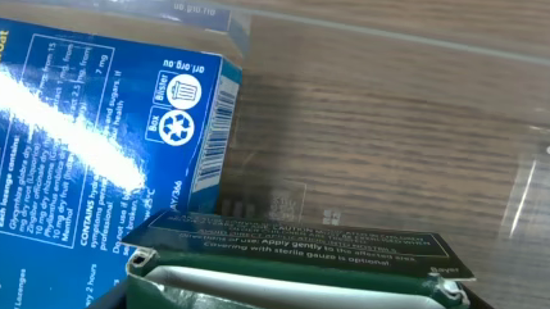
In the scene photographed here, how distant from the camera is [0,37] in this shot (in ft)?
0.37

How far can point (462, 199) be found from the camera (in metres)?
0.13

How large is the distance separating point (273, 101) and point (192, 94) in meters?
0.04

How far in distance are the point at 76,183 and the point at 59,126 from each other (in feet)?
0.05

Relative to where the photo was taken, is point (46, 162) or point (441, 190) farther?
point (441, 190)

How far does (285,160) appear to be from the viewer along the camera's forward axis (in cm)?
14.1

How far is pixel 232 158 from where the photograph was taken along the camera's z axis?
0.14 meters

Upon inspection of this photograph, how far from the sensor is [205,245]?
7.7cm

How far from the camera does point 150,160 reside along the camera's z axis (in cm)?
10.5

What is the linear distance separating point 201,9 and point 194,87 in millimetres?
53

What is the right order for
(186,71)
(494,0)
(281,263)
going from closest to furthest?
(281,263) < (186,71) < (494,0)

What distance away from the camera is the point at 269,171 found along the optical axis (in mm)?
142

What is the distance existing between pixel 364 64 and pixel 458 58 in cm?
3.0

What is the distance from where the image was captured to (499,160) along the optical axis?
130 millimetres

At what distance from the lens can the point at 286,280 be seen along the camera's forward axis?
7.0 centimetres

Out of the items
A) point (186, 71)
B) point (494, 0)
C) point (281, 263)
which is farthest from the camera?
point (494, 0)

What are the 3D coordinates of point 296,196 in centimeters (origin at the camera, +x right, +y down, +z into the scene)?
(0.8, 1.4, 14.1)

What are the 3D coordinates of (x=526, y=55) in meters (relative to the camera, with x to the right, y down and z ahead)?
(0.081, -0.032, 0.127)

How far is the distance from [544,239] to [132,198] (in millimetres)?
125

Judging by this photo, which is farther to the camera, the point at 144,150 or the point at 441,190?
the point at 441,190

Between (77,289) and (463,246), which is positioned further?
(463,246)

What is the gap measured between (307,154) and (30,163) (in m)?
0.08

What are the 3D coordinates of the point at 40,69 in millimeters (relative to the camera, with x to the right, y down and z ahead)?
(-60, -22, 109)
